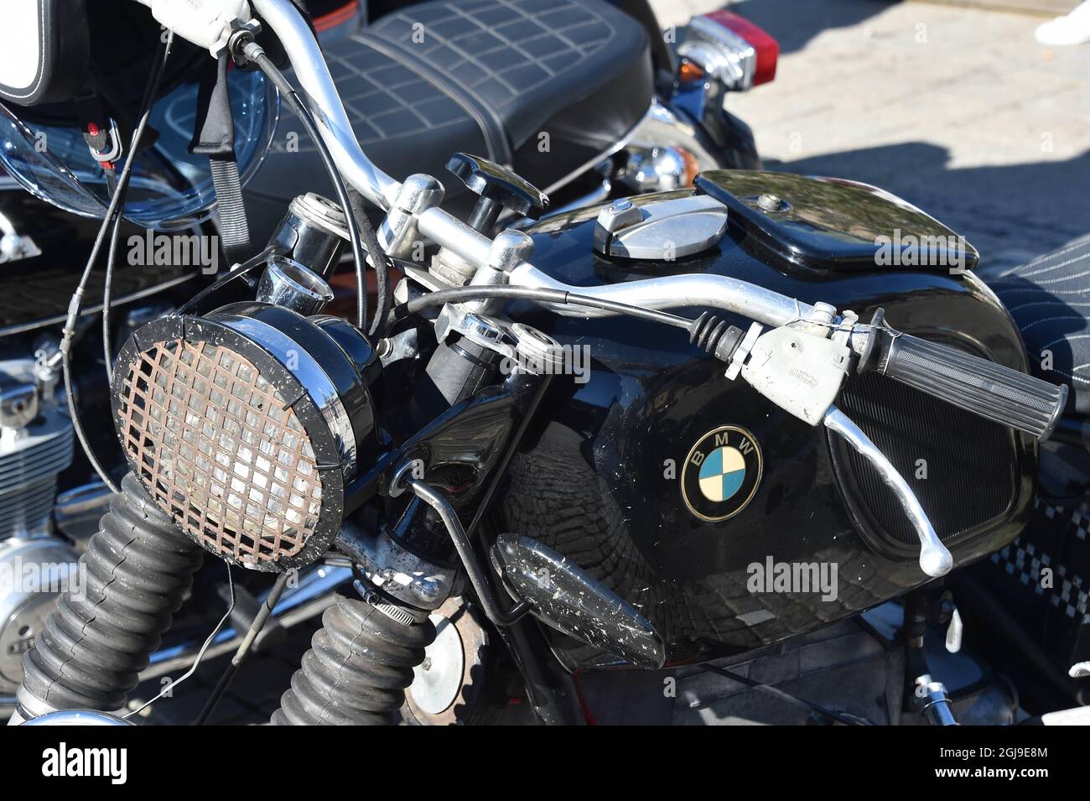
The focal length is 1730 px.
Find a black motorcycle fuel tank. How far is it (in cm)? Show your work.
Location: (736, 455)
Opposite edges: (500, 528), (1002, 306)
Size in pixels = sqrt((1002 - 500)^2 + (528 - 306)^2) = 549 px
Actual size ≈ 40.1 cm
Distance = focal length * actual size / size in pixels = 1730 * 40.1 / 549 = 126.4 cm
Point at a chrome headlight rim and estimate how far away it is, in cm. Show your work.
Location: (293, 396)
Opposite edges: (166, 317), (349, 476)
Size in pixels = sqrt((349 - 166)^2 + (476 - 317)^2) = 242 px
Actual size ≈ 14.5 cm
Distance = focal length * actual size / size in pixels = 1730 * 14.5 / 242 = 103.7 cm
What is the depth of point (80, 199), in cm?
123.1
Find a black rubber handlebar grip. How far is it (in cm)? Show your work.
Location: (971, 382)
Opposite edges: (879, 345), (1058, 415)
Size in pixels = sqrt((1058 - 879)^2 + (415 - 345)^2) = 192 px
Actual size ≈ 11.9 cm
Distance = focal length * actual size / size in pixels = 1730 * 11.9 / 192 = 107.2 cm
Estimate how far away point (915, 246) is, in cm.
131.4
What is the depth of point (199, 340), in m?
1.035
